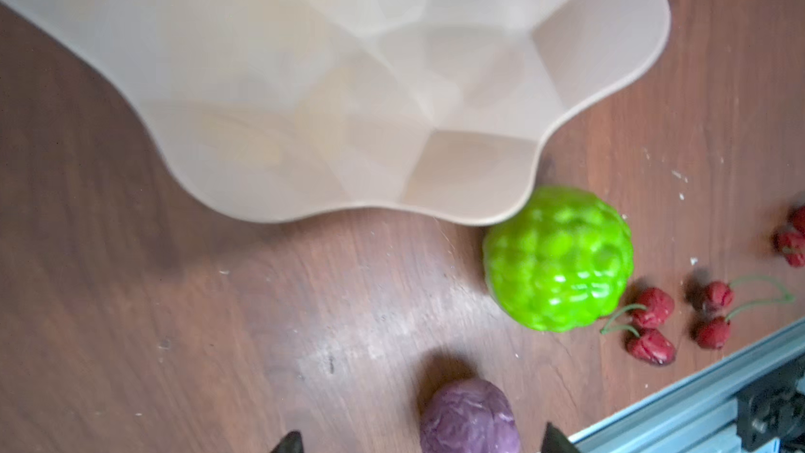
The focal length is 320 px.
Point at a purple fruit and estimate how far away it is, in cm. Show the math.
Position in the image: (469, 433)
Edge pixels: (422, 448), (516, 427)
Size in pixels = √((516 − 422)² + (448 − 427)²) = 96 px
Actual size ≈ 5.5 cm
Depth = focal length × actual size / size in pixels = 320 × 5.5 / 96 = 18.3 cm
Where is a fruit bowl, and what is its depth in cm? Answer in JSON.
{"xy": [322, 85], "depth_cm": 14.9}
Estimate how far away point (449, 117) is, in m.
0.155
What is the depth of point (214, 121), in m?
0.115
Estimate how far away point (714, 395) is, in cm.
31.6
